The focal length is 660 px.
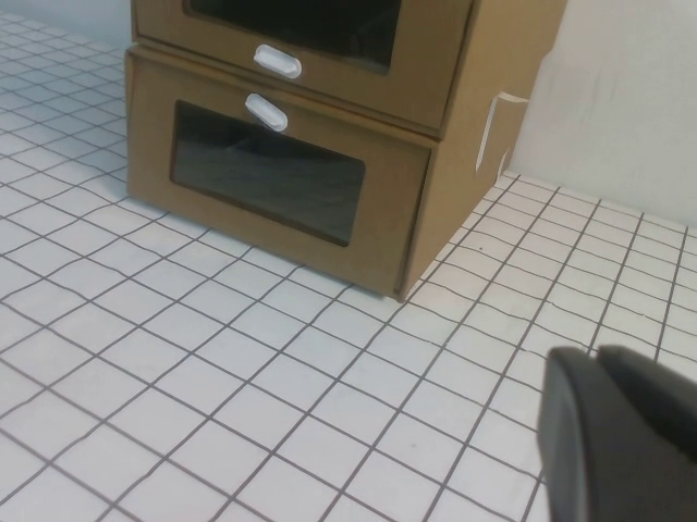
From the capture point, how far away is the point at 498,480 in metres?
0.403

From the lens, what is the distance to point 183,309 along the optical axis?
50.0cm

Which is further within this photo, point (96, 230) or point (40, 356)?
point (96, 230)

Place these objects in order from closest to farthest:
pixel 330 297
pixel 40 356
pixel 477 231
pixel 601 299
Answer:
pixel 40 356 < pixel 330 297 < pixel 601 299 < pixel 477 231

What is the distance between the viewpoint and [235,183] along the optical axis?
571 millimetres

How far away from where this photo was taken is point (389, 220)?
510 millimetres

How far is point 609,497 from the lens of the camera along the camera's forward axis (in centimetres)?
4.8

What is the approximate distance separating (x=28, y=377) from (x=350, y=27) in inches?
12.52

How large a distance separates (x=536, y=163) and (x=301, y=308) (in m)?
0.416

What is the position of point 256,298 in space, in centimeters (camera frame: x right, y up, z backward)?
(-6.6, -2.4, -52.4)

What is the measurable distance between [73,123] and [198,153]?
0.873ft

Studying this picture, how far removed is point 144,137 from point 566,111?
1.540 feet

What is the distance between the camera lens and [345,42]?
18.54 inches

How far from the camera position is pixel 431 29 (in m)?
0.440

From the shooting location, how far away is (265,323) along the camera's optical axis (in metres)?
0.499

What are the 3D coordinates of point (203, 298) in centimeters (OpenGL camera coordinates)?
(-10.7, -2.4, -51.5)

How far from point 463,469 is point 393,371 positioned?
3.58 inches

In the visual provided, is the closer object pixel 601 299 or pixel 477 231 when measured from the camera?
pixel 601 299

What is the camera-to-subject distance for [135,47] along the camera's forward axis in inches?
21.73

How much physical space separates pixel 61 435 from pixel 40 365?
0.065m

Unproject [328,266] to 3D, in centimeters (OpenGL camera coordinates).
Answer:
(-1.0, 0.1, -55.5)

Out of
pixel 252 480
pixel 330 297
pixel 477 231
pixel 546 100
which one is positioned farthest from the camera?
pixel 546 100

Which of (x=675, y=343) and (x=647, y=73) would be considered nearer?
(x=675, y=343)
